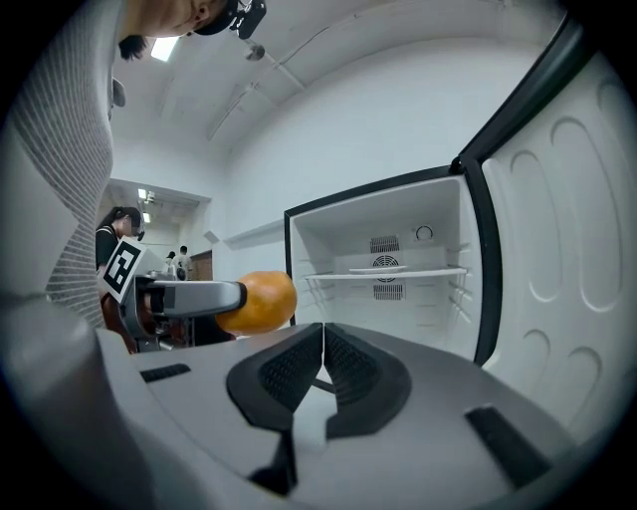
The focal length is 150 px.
- viewer distance to the fruit seen at (x=258, y=303): 13 cm
- Euclidean distance the surface at (x=378, y=275) to the fruit seen at (x=258, y=303): 24 cm
- the surface at (x=361, y=266) / the surface at (x=390, y=264) distance: 9 cm
- measured depth of the surface at (x=204, y=348): 6 cm
- sensor-to-surface at (x=378, y=275) distance: 29 cm
- straight-line distance the surface at (x=348, y=205) to the surface at (x=204, y=348): 31 cm
- 3D dist the surface at (x=219, y=231) to the surface at (x=278, y=200): 123 cm
